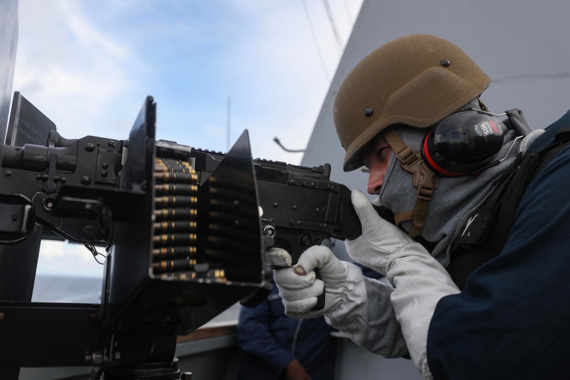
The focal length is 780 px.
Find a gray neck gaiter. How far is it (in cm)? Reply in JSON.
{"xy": [444, 193], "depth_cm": 126.7}
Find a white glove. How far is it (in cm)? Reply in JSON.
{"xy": [374, 236], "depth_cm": 135.0}
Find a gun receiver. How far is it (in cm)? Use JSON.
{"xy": [297, 204], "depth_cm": 135.7}
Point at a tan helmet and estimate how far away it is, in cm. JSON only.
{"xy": [403, 90], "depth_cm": 131.7}
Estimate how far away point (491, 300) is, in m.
1.038
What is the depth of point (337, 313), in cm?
131.2
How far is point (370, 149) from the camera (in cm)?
137.5
